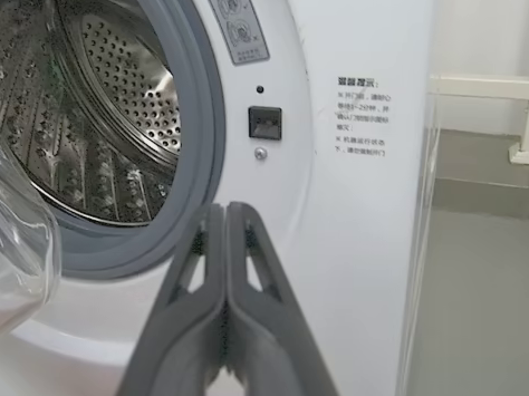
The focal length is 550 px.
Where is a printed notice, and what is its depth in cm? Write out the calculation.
Location: (361, 99)
Edges: (358, 155), (366, 77)
Apparent size = √((366 - 358)² + (155 - 77)²) = 78 px
True size ≈ 4.5 cm
Depth = focal length × true size / apparent size = 550 × 4.5 / 78 = 31.7 cm
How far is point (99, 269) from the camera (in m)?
0.47
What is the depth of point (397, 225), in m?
0.32
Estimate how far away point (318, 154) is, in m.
0.32
